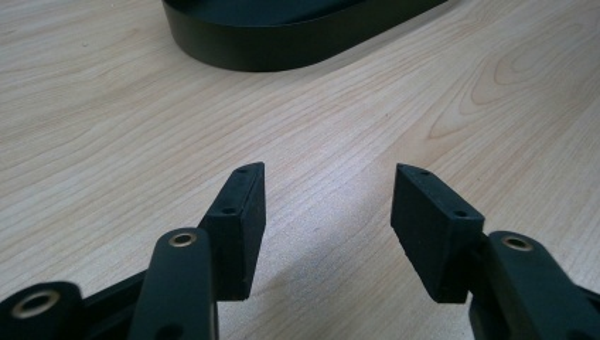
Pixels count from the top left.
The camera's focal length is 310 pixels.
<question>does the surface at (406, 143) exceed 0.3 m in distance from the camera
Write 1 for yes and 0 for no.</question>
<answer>0</answer>
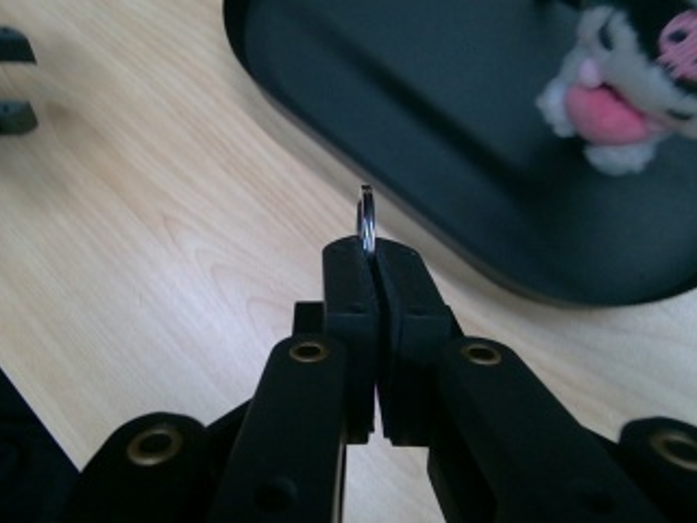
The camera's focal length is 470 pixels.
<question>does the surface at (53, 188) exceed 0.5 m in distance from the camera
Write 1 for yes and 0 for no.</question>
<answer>0</answer>
